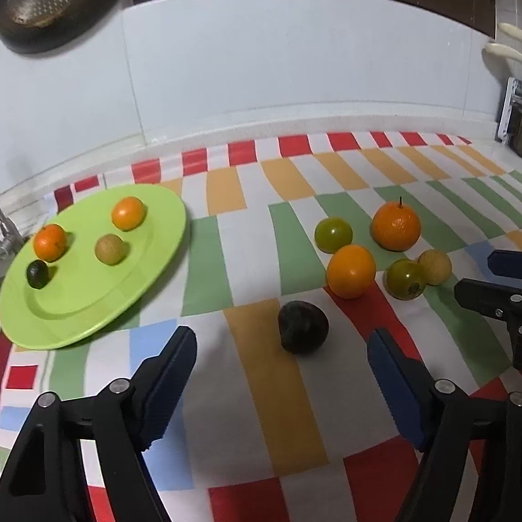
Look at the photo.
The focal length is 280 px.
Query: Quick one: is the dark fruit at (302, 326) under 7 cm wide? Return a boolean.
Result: true
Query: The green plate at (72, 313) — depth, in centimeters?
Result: 17.4 cm
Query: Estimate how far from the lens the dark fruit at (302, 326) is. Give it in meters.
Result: 0.145 m
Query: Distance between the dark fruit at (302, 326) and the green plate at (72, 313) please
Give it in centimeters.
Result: 18.1 cm
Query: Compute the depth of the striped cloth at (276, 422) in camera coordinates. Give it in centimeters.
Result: 12.6 cm
